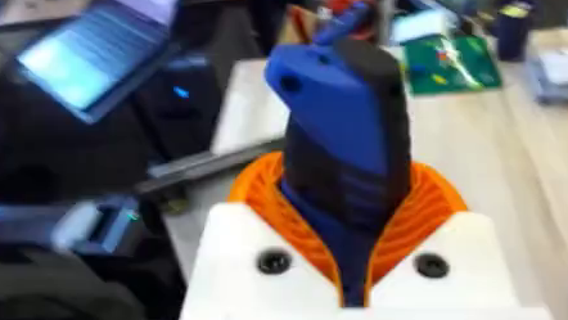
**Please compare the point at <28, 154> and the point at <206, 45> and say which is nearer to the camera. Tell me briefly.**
The point at <206, 45> sits closer.

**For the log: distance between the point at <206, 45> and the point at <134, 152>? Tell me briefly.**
They're about 2.6 ft apart.

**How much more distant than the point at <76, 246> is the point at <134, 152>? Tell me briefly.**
5.9 ft, approximately.

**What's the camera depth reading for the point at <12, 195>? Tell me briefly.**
That's 7.3 ft.

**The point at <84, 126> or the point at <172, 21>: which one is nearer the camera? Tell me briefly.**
The point at <172, 21> is closer to the camera.

